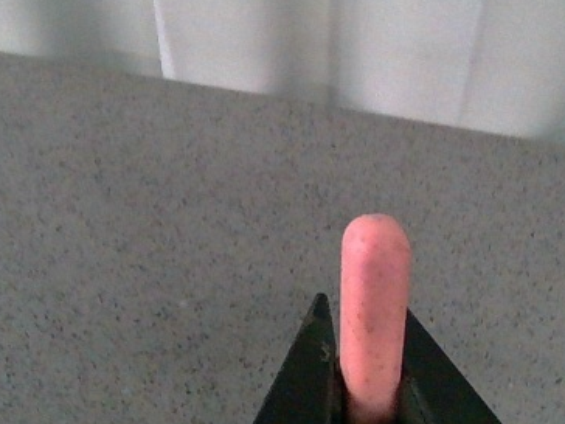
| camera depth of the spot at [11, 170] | 39.3 centimetres |
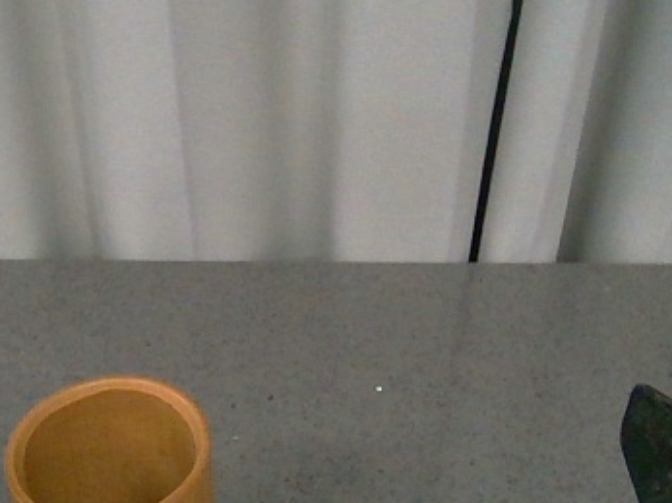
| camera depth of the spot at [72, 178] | 63.6 centimetres |
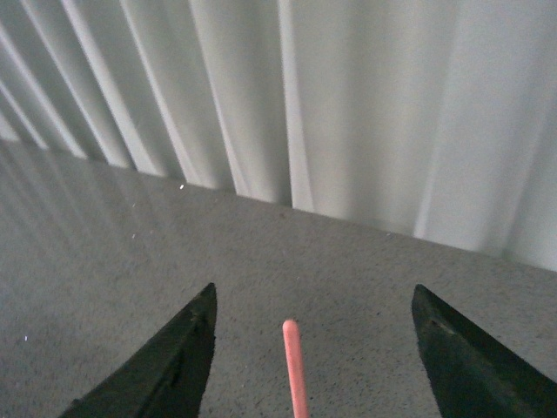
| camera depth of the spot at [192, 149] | 61.1 centimetres |
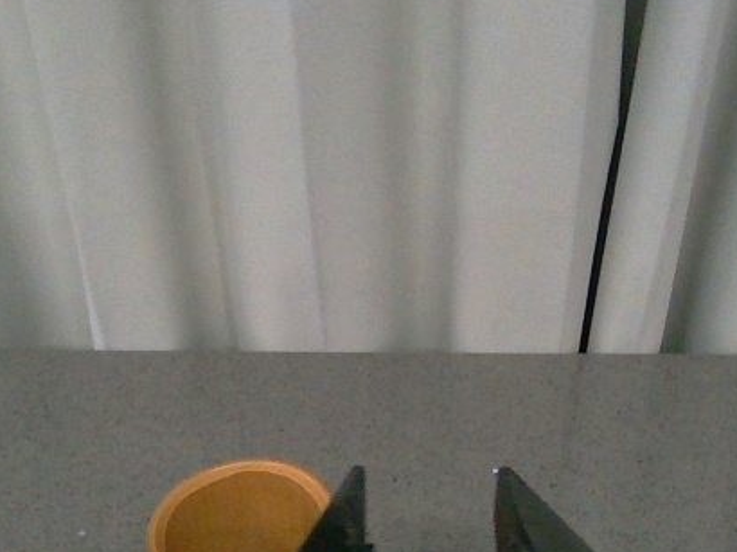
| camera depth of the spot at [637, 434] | 53.3 centimetres |
